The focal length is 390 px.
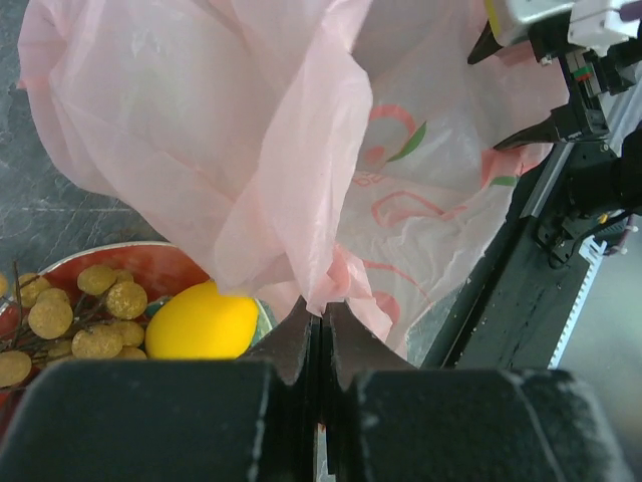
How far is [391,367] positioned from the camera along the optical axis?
74 mm

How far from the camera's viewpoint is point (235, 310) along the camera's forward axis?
0.954ft

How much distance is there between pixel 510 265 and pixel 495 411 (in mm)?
488

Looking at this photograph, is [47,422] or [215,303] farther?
[215,303]

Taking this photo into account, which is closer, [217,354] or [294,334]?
[294,334]

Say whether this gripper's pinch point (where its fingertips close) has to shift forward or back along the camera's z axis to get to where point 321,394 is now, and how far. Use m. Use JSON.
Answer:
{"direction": "back", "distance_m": 0.058}

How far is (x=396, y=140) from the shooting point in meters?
0.360

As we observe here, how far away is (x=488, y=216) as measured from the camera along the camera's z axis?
29.2 cm

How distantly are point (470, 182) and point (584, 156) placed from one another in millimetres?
314

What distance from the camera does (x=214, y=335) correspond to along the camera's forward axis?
0.282m

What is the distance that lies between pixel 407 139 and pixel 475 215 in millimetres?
101

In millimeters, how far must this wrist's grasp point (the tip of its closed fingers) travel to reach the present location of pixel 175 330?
171

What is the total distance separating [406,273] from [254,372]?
271 mm

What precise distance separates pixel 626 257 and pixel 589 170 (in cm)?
15.8

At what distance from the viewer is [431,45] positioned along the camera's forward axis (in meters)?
0.352

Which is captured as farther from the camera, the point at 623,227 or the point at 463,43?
the point at 623,227

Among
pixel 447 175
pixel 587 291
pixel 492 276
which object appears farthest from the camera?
pixel 587 291

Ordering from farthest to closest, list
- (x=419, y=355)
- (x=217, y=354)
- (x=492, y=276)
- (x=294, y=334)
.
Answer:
(x=492, y=276) → (x=419, y=355) → (x=217, y=354) → (x=294, y=334)

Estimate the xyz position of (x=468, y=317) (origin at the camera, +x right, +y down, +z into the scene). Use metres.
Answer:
(0.162, 0.086, 0.446)

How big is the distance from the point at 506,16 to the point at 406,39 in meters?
0.191

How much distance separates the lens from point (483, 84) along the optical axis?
0.341 m

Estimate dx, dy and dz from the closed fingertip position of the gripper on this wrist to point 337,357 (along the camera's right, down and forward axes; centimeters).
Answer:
(0.4, 0.5, -7.0)

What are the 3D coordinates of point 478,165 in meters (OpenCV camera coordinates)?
(0.129, -0.066, 0.333)

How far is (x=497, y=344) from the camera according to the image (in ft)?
1.472

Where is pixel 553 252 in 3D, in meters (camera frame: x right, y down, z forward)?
(0.283, 0.013, 0.487)

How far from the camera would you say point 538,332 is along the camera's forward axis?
0.471 m

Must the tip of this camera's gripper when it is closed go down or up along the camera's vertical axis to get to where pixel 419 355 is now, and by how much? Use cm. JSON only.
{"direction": "down", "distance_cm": 10.1}
